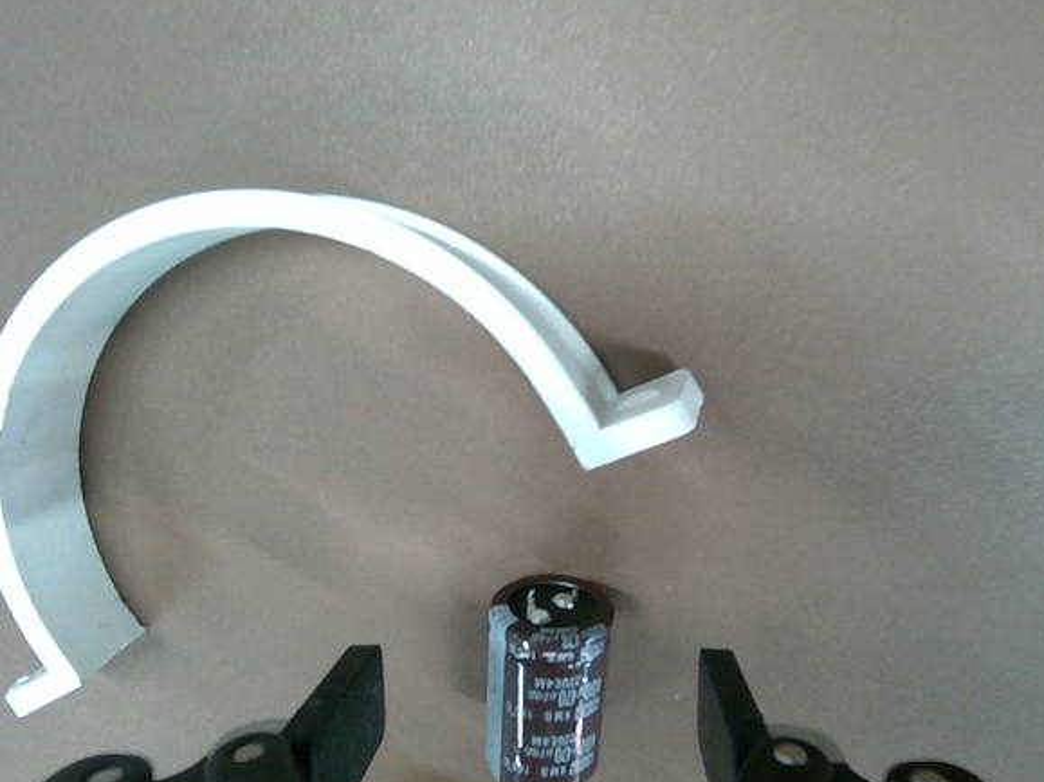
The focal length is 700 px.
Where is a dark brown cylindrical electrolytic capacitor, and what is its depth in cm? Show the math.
Pixel: (550, 624)
Edges: (489, 685), (603, 687)
Apparent span = √((603 - 489)² + (687 - 685)²) = 114 px
True span ≈ 2.7 cm
Distance from the camera = focal length · true span / apparent span = 700 · 2.7 / 114 = 16.6 cm
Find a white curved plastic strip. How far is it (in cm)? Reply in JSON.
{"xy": [62, 597], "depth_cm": 18.2}
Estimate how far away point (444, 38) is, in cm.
14.9
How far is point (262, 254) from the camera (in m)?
0.167
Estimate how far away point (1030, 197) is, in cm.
14.5
